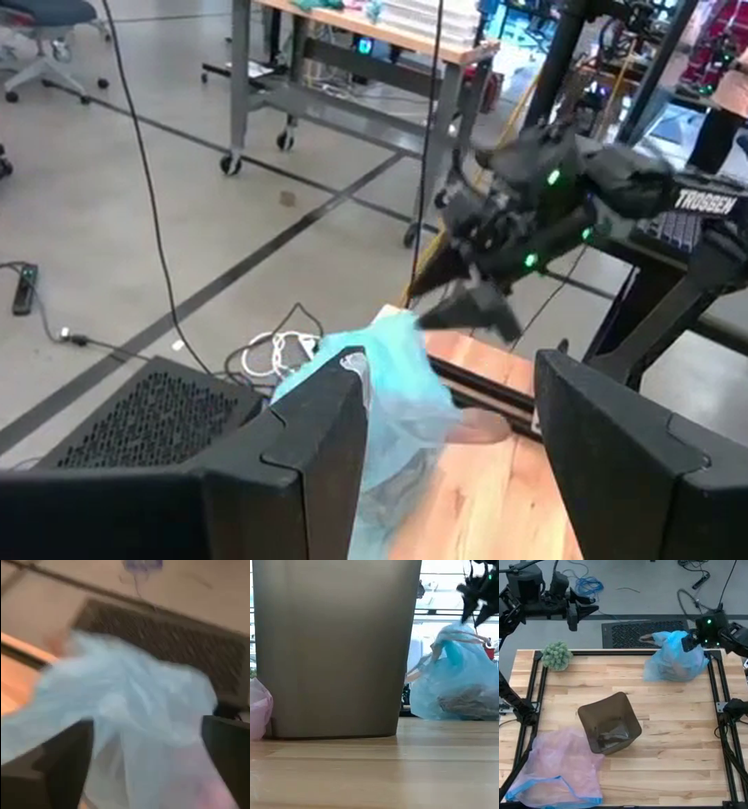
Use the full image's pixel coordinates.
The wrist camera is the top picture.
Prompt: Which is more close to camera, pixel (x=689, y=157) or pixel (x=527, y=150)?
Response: pixel (x=527, y=150)

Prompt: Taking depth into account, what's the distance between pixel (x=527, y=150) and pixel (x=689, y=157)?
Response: around 4.37 meters

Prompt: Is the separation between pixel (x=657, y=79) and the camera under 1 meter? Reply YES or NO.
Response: YES

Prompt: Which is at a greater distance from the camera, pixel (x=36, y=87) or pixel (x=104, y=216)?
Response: pixel (x=36, y=87)

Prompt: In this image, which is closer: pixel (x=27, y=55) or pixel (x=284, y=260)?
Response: pixel (x=284, y=260)

